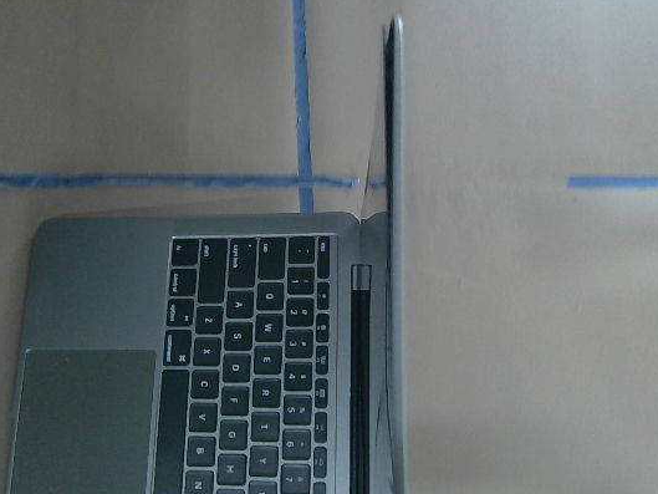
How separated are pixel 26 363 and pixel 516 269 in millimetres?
339

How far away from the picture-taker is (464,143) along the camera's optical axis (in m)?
0.443

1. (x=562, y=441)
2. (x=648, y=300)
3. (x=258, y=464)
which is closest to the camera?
(x=258, y=464)

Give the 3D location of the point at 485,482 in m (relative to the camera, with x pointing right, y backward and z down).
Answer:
(0.108, -0.394, 0.162)

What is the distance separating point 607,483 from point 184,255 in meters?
0.336

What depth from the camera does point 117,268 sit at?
382mm

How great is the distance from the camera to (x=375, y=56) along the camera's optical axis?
0.449 meters

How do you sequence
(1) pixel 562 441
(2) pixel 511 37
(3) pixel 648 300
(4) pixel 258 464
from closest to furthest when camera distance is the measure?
1. (4) pixel 258 464
2. (1) pixel 562 441
3. (3) pixel 648 300
4. (2) pixel 511 37

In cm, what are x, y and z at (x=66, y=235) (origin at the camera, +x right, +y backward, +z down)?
(-17.2, -38.7, -0.7)

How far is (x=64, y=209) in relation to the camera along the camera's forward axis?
0.395 m

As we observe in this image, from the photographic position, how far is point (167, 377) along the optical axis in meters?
0.365

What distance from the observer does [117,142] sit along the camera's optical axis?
40.9 centimetres

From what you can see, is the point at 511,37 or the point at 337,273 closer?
the point at 337,273

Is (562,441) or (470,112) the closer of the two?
(562,441)

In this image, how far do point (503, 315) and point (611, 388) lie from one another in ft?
0.321

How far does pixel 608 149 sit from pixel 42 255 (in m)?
0.427

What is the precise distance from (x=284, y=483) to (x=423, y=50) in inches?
13.06

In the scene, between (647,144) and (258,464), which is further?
(647,144)

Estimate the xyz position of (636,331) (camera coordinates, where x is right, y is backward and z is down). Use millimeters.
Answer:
(234, -430, 65)

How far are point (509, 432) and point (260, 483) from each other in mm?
177

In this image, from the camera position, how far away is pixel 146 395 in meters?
0.364

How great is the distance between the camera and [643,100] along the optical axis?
473 millimetres

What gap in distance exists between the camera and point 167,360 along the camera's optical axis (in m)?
0.367
